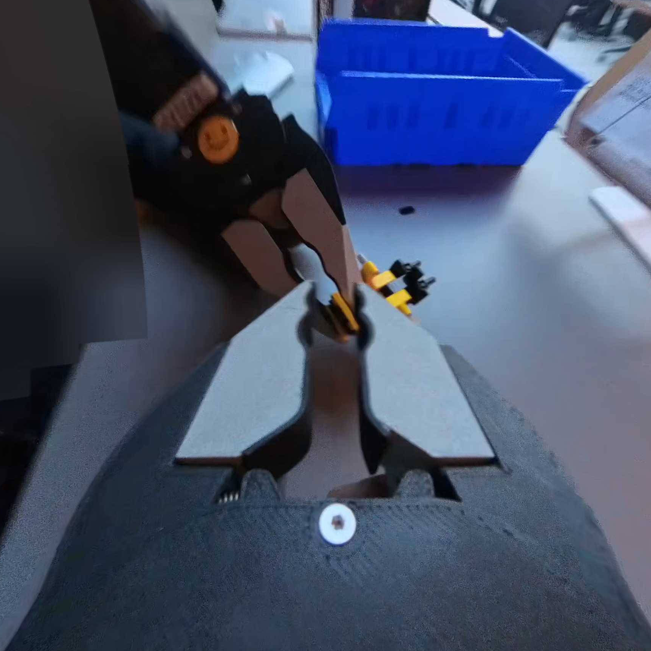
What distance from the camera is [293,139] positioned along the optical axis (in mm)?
175

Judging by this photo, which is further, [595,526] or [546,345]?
[546,345]

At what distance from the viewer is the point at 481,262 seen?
300 mm

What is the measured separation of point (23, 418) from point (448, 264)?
1.383 feet

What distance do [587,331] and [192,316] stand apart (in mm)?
337

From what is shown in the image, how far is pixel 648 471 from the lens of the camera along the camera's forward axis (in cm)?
19.9

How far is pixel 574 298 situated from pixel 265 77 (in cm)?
57.0

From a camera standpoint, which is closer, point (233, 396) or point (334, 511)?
point (334, 511)

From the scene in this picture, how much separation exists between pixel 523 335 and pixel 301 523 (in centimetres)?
26.7

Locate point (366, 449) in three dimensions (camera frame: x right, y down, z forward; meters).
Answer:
(0.011, 0.031, 0.078)

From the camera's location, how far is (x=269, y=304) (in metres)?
0.263

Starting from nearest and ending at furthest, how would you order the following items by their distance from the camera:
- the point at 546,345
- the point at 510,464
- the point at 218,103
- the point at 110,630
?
the point at 110,630 → the point at 510,464 → the point at 218,103 → the point at 546,345

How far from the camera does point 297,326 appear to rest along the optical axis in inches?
4.07

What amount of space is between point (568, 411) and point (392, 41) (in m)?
0.528

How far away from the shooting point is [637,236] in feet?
1.067

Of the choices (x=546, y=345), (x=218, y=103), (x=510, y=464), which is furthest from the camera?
(x=546, y=345)

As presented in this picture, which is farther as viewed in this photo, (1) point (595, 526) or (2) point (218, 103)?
(2) point (218, 103)

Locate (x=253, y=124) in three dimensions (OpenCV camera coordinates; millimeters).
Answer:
(-41, -117, 175)

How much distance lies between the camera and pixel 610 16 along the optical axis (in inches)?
127.82

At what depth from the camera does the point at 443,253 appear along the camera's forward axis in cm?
30.6

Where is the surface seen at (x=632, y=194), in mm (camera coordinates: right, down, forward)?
(293, -125, 275)

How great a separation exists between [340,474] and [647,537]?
0.185m

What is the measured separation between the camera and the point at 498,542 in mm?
48
